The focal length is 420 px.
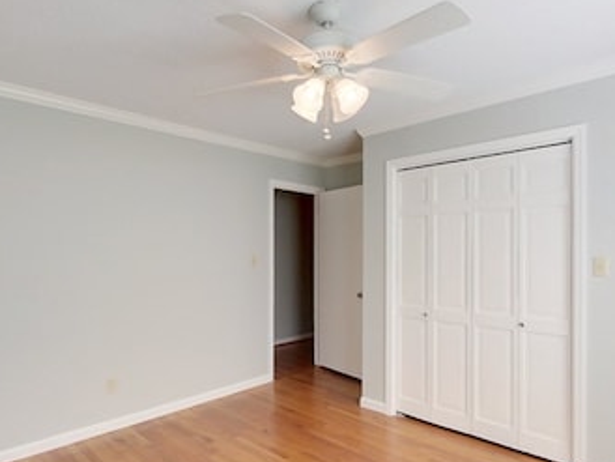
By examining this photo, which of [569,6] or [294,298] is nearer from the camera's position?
[569,6]

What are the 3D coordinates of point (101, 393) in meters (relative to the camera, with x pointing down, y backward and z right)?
(1.22, -3.01, -1.55)

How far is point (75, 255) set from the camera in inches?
116

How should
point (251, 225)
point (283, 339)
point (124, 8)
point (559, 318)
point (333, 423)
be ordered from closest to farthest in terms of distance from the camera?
point (124, 8), point (559, 318), point (333, 423), point (251, 225), point (283, 339)

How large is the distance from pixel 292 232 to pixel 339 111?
4476mm

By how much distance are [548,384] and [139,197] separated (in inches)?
126

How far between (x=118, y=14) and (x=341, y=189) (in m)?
3.01

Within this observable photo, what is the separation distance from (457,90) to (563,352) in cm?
182

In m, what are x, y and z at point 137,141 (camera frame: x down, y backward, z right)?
(-0.71, -3.35, -1.38)

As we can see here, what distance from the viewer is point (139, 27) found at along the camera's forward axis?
2041 mm

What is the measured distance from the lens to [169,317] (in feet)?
11.4

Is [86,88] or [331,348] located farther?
[331,348]

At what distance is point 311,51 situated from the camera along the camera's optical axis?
5.98ft

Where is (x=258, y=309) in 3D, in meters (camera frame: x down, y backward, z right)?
(0.80, -4.21, -0.51)

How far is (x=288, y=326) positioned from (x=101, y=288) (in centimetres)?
361

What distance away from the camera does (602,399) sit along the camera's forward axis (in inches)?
101

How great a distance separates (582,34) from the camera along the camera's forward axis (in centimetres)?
227

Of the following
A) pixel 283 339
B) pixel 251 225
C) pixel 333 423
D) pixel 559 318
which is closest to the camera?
pixel 559 318

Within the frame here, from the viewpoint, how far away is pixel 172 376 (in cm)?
347

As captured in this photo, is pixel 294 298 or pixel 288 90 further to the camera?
pixel 294 298

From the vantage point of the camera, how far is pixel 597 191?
2626 mm

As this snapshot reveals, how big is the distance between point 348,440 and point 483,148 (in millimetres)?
2267

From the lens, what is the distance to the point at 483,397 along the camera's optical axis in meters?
3.03
